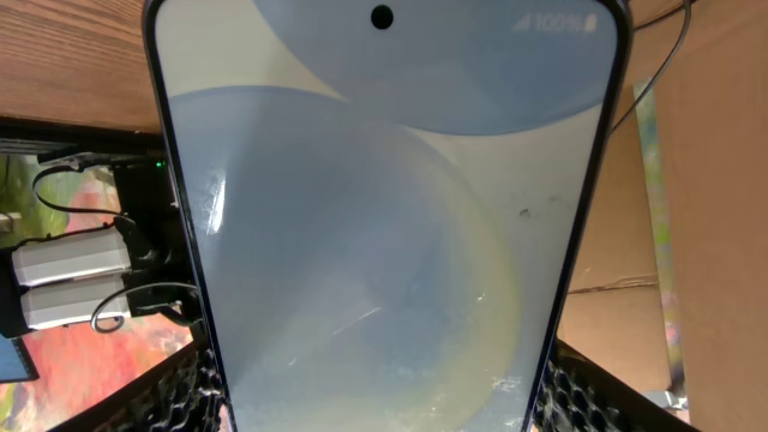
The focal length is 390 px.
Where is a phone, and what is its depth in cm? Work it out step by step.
Position in the image: (385, 127)
Opposite edges: (184, 216), (585, 216)
Size in the image = 585 − 184 = 401 px
Actual size ≈ 7.5 cm
Distance = focal length × actual size ÷ size in the image = 390 × 7.5 ÷ 401 = 7.3 cm
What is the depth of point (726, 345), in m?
0.682
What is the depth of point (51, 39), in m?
0.227
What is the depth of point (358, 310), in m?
0.080
